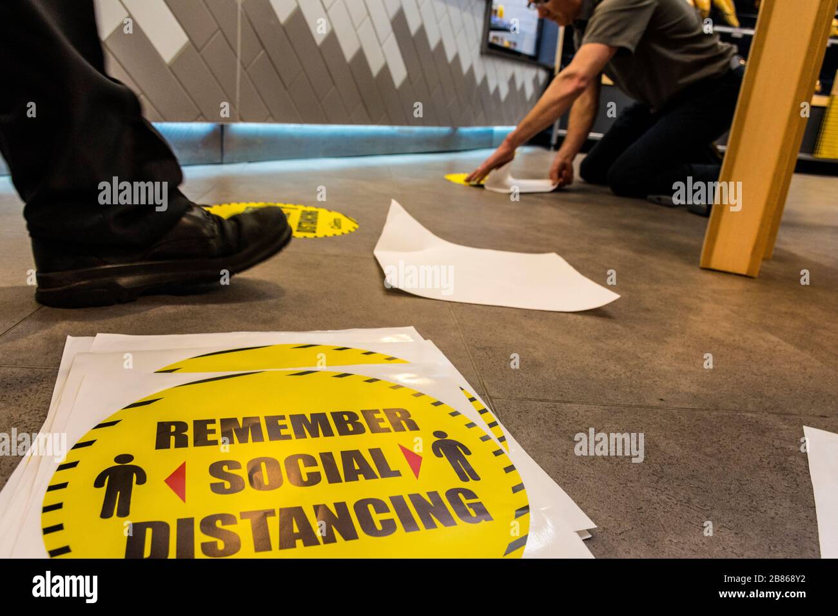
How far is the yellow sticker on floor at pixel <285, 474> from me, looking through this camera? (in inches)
About 23.2 inches.
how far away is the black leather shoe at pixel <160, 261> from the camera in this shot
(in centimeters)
About 85.0 centimeters.
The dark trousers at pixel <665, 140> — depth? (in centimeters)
About 180.4 centimeters.
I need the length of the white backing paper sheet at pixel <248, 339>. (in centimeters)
About 30.2 centimeters.
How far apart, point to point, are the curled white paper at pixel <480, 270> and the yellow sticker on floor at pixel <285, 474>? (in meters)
About 0.520 meters.
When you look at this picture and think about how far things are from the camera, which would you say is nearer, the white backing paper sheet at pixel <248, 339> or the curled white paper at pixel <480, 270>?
The white backing paper sheet.
